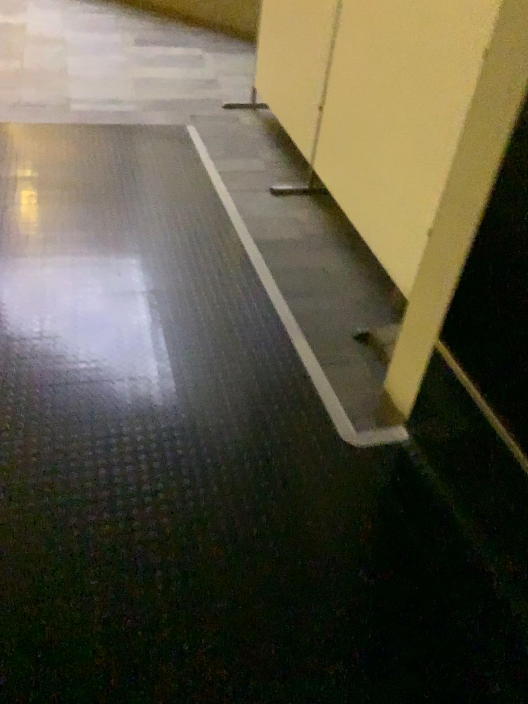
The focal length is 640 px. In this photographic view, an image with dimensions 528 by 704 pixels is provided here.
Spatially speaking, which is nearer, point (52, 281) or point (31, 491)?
point (31, 491)

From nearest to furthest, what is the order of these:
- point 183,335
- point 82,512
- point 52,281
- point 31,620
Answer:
point 31,620 → point 82,512 → point 183,335 → point 52,281

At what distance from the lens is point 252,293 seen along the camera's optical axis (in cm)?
241

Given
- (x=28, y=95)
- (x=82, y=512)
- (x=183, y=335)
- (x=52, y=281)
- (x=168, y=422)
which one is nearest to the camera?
(x=82, y=512)

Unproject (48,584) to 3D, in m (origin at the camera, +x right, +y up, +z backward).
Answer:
(-0.46, -0.50, -1.38)

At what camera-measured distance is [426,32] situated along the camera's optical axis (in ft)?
7.16

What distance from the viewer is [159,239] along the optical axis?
105 inches

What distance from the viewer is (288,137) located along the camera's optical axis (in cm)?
377

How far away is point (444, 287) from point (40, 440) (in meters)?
1.14

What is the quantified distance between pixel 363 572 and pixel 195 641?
0.42 meters

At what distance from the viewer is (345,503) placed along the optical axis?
1.66m

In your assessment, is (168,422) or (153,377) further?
(153,377)

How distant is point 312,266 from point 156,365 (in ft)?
3.64

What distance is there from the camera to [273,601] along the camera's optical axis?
1.41 m

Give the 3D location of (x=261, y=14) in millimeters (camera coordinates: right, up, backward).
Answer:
(-13, 2079, -3892)

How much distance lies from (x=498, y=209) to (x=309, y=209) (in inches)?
77.7

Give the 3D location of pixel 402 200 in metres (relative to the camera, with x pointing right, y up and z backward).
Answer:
(0.53, 0.58, -2.44)

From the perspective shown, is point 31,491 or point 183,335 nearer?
point 31,491

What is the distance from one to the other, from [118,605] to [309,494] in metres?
0.55

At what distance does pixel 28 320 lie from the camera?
7.02 ft

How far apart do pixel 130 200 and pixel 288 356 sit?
1315 mm

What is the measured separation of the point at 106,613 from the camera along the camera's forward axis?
1352 millimetres

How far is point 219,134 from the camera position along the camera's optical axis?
12.8 feet
